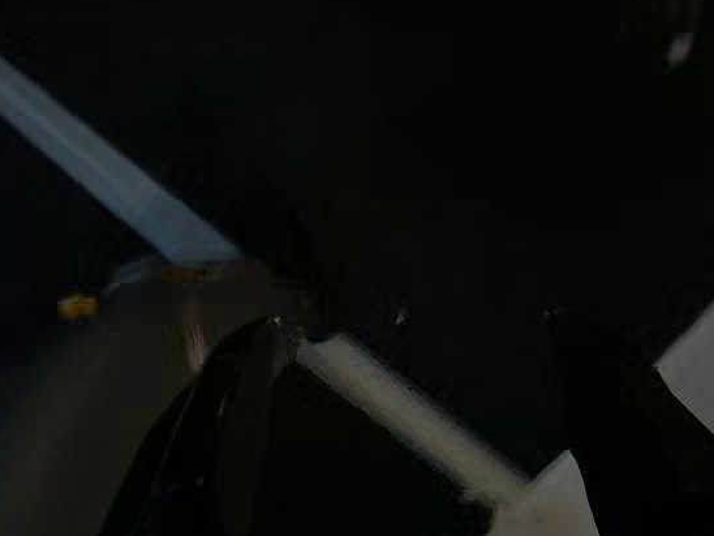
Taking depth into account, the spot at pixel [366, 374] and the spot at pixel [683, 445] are 488 millimeters apart.
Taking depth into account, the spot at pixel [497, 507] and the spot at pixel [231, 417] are 551 millimeters apart.
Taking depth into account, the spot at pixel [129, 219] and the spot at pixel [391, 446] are 368 millimeters apart.
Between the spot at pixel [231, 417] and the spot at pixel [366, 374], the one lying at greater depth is the spot at pixel [366, 374].
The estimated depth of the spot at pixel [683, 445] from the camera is 70 millimeters.
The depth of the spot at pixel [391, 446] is 556 millimeters.
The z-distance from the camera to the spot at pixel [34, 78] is 578 millimeters.
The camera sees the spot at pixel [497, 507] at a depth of 556 millimeters.
